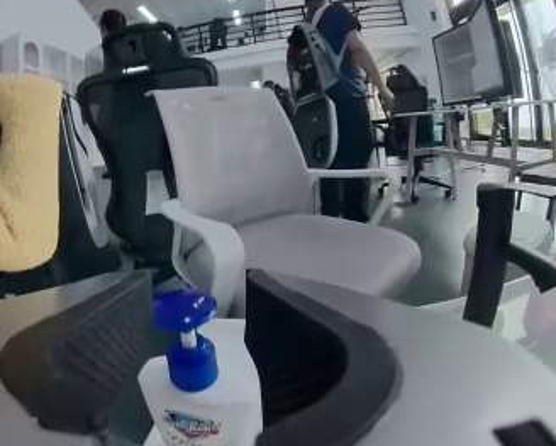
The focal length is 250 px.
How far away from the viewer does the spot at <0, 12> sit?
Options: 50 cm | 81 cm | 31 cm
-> 81 cm
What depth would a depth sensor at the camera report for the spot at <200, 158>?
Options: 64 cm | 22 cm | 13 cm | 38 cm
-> 64 cm
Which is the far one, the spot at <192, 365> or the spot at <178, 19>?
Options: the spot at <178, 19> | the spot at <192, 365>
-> the spot at <178, 19>
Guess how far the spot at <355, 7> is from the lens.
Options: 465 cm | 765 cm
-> 465 cm
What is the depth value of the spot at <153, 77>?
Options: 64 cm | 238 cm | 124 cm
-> 64 cm
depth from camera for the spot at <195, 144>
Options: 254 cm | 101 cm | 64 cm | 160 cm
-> 64 cm
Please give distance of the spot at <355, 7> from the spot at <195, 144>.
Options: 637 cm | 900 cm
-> 637 cm
